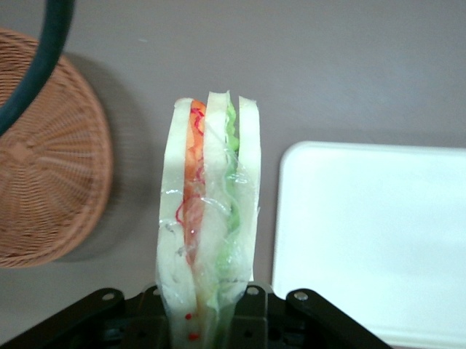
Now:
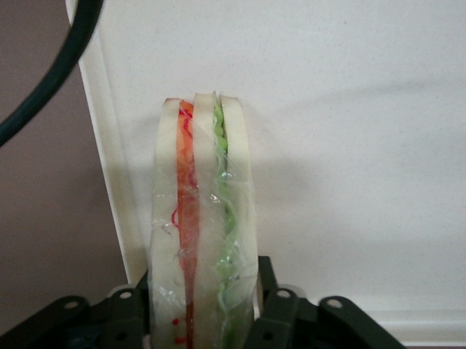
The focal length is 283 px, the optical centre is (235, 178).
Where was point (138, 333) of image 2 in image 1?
on the gripper
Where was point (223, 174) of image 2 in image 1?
moved
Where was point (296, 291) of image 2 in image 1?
on the gripper
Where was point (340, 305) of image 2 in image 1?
on the gripper
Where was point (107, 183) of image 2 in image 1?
[277, 244]
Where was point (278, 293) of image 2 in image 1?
on the gripper
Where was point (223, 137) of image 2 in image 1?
moved
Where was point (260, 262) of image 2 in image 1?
on the gripper
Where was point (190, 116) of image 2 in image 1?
moved
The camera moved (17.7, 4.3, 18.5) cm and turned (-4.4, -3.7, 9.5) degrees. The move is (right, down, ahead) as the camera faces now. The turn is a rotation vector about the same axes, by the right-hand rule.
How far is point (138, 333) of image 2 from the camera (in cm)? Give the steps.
In image 1: it moves with the camera, so can't triangulate
Depth ≈ 8.7 cm
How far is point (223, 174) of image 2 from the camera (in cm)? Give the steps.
In image 1: it moved, so can't triangulate
Depth ≈ 13.2 cm
